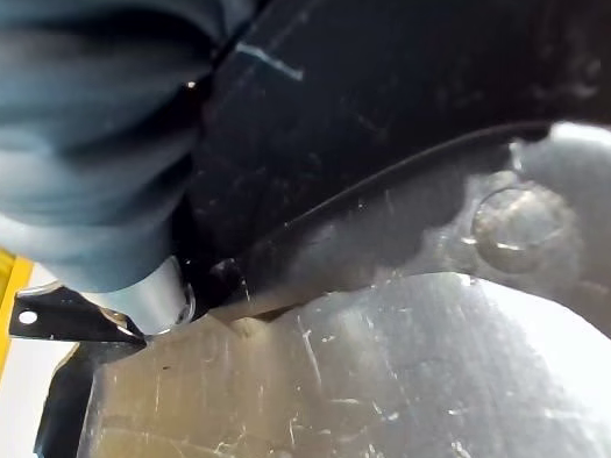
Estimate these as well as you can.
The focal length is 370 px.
| measured distance pixel <275, 70> to pixel <576, 154> (centimetres) | 7 |
| which nearer pixel <576, 154> vs pixel <338, 241> | pixel <576, 154> |
| larger camera distance pixel <61, 149> or pixel <79, 398> | pixel <79, 398> |
| pixel <410, 291> / pixel <338, 241> distance (centimetres) | 3 |
| range pixel <79, 398> to pixel <61, 149> (centimetres) | 16 |
| pixel <473, 395> depth estimate (centimetres) | 9 |
| depth of pixel <275, 70> (centimetres) | 8 |
| pixel <410, 291> depth from viewpoint (centimetres) | 11 |
